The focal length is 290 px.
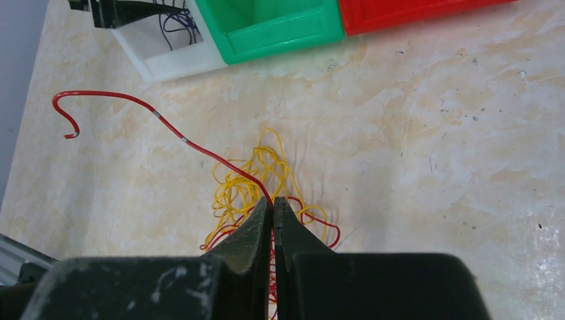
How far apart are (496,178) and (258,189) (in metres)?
0.188

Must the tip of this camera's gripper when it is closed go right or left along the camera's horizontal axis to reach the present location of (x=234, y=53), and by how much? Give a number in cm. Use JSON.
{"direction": "left", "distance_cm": 4.2}

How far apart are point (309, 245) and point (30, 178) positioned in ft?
2.086

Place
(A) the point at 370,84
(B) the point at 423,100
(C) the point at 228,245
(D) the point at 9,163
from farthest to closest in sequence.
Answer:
(D) the point at 9,163 → (A) the point at 370,84 → (B) the point at 423,100 → (C) the point at 228,245

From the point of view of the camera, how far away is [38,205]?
1.605 ft

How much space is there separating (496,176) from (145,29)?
1.211 ft

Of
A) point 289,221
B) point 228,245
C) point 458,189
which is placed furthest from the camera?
point 458,189

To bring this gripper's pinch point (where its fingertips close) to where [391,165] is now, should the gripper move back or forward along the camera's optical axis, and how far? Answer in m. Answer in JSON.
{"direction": "forward", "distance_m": 0.075}

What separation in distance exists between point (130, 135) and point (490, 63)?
1.333 feet

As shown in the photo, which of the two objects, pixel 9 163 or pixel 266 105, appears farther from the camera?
pixel 9 163

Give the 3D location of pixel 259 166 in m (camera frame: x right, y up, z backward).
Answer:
(-0.023, -0.004, -0.282)

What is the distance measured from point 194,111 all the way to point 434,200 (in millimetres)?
266

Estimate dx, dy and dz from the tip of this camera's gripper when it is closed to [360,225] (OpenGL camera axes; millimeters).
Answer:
(66, -29, -79)

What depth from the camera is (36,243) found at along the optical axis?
0.473 m

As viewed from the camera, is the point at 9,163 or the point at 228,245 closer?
the point at 228,245

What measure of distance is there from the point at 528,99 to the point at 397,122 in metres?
0.083

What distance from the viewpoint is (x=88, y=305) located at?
0.098ft

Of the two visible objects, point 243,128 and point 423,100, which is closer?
point 423,100

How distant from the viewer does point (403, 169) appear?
8.64 inches

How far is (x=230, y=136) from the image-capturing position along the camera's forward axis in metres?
0.308

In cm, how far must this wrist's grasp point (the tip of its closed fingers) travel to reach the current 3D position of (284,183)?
11.7

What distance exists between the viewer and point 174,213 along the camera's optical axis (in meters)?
0.329

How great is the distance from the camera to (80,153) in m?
0.448

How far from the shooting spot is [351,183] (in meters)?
0.237

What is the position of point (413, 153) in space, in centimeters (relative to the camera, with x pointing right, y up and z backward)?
(9.9, 0.7, -21.8)

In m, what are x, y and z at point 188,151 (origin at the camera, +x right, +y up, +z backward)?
(-0.110, 0.012, -0.334)

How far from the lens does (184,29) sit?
1.177 ft
